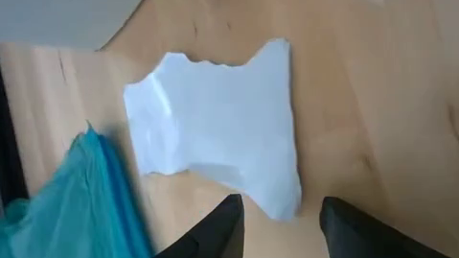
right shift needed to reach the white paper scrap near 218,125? no
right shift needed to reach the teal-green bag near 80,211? no
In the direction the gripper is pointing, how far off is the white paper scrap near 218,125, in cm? 3.1 cm
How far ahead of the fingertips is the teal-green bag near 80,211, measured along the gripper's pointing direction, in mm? 78 mm
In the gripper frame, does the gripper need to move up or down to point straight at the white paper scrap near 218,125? up
